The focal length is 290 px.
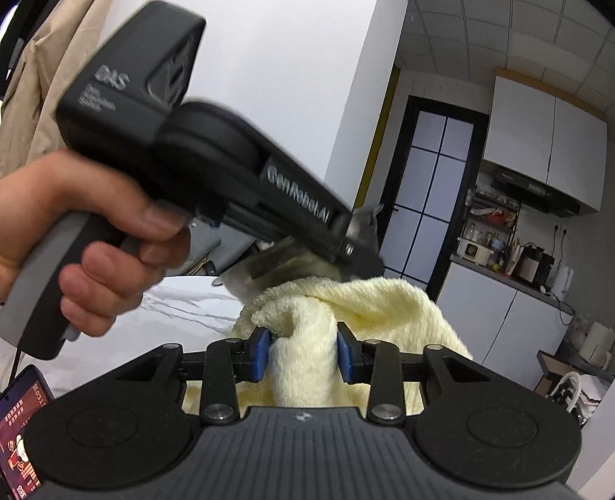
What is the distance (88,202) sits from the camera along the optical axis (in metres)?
0.083

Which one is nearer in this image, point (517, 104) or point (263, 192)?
point (263, 192)

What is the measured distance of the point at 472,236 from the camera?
1.832 metres

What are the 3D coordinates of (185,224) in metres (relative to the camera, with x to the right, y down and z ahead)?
(-0.048, -0.015, 0.109)

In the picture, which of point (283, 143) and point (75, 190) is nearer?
point (75, 190)

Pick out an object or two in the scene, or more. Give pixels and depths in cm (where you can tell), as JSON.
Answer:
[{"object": "beige coat", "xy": [50, 77]}, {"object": "bunched pale yellow towel", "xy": [369, 304]}, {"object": "phone", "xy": [19, 431]}, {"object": "bowl", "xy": [261, 269], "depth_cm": 16.4}]

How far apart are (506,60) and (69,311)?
2.393m

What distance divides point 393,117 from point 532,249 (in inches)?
62.42

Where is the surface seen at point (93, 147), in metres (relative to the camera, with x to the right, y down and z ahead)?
(-0.076, -0.041, 0.076)

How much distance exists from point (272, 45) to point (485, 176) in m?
1.853

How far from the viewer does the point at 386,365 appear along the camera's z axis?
3.13 inches

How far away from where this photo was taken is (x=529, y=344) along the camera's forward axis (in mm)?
1349

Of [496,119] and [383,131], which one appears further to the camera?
[383,131]

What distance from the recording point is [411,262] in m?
2.283

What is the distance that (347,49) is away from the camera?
640 mm

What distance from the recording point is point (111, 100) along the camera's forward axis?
6.6 cm

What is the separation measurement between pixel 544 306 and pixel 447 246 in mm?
952

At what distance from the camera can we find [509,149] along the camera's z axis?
1.425 meters
